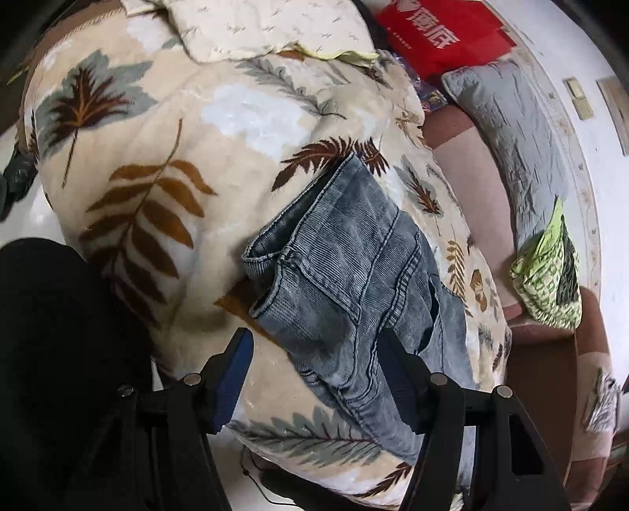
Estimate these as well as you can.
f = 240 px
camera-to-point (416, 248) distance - 0.204 metres
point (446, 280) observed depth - 0.356 metres
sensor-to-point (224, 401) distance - 0.071 metres
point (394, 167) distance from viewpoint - 0.323 metres
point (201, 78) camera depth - 0.143 metres
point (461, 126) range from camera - 0.491 metres
